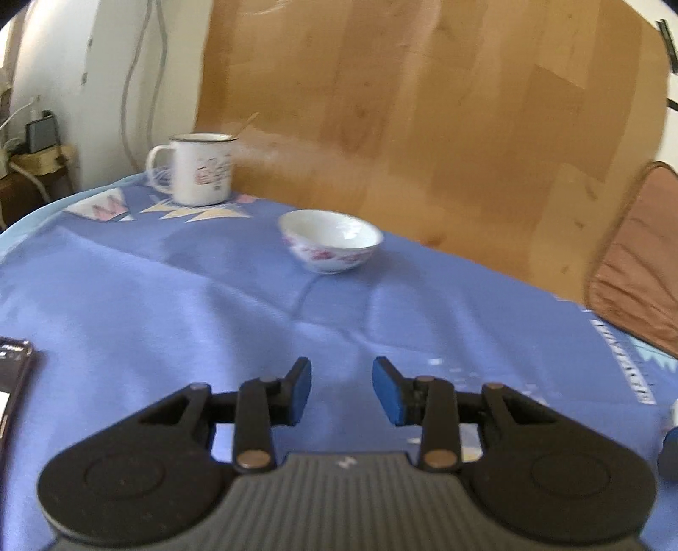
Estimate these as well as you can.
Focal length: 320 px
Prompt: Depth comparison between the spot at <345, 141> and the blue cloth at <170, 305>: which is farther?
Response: spot at <345, 141>

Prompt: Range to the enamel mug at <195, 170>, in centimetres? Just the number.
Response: 33

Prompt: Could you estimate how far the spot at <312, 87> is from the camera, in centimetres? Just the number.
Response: 39

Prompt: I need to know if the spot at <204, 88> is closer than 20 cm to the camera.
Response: No

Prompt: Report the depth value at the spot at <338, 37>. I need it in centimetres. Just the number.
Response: 34

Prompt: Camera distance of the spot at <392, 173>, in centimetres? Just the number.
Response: 43

